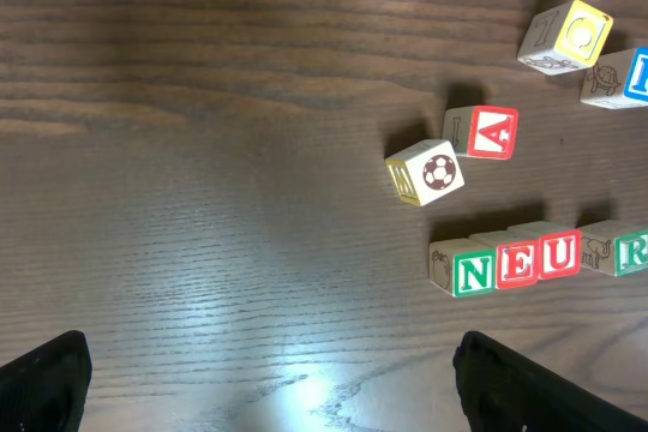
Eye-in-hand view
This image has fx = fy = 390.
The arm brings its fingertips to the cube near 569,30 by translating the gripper 7 inches right, 3 inches up and 7 inches forward.
